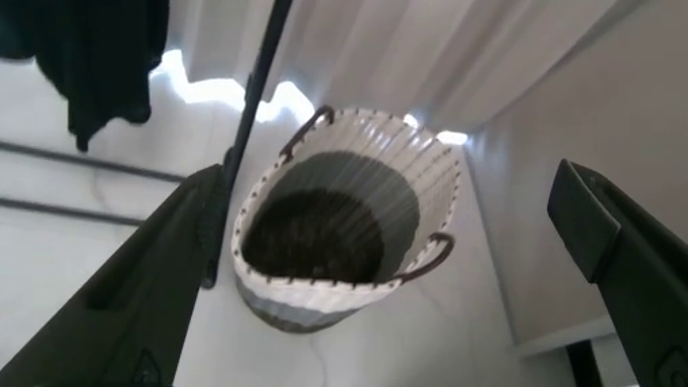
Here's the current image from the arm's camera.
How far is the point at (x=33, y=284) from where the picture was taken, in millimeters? 946 millimeters
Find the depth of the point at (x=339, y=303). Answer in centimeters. 74.9 centimeters
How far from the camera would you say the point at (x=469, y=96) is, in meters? 1.464 meters
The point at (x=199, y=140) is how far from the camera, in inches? 48.8 inches
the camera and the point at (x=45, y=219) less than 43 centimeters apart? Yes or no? no
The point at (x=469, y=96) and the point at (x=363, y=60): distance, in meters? 0.415 meters
